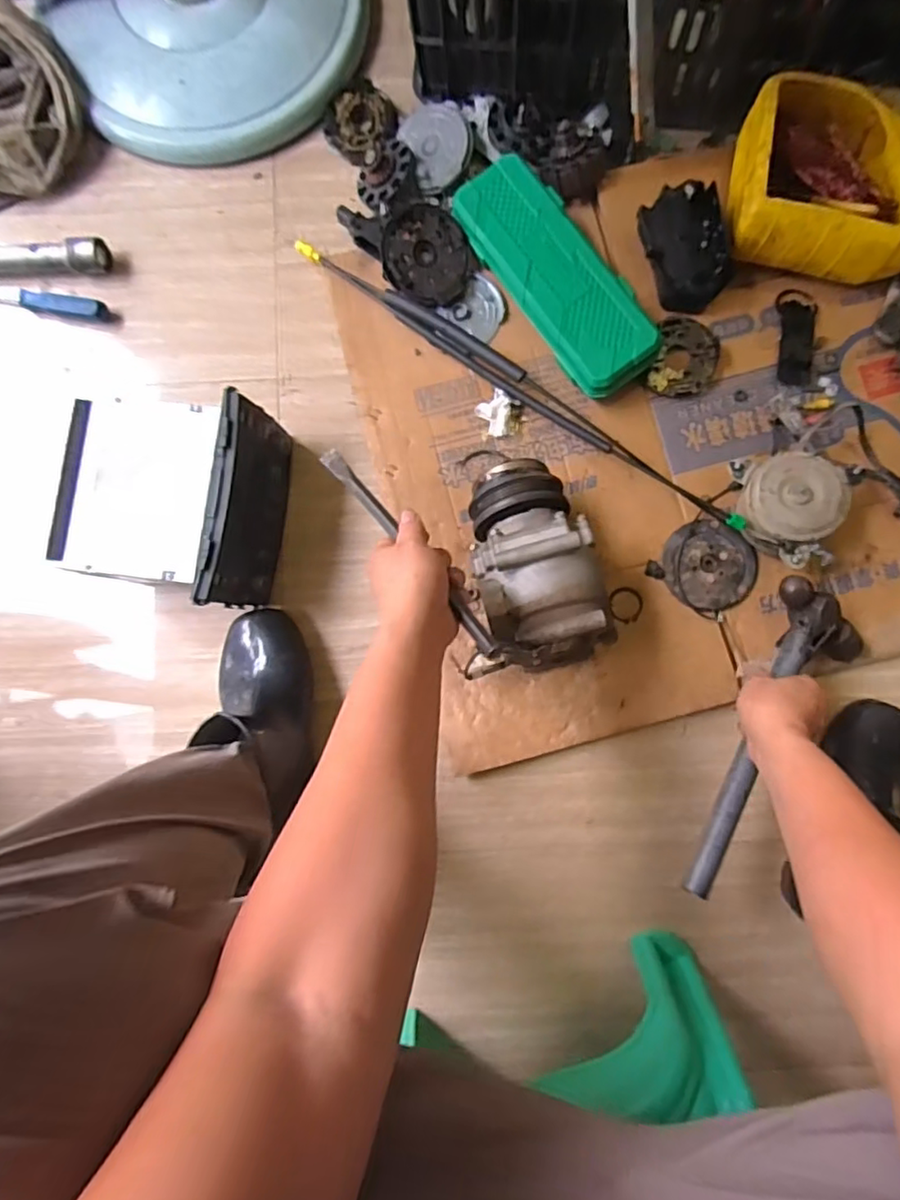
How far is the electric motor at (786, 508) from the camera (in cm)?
66.7
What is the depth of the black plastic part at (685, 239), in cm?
68.8
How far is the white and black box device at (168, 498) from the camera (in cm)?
65.6
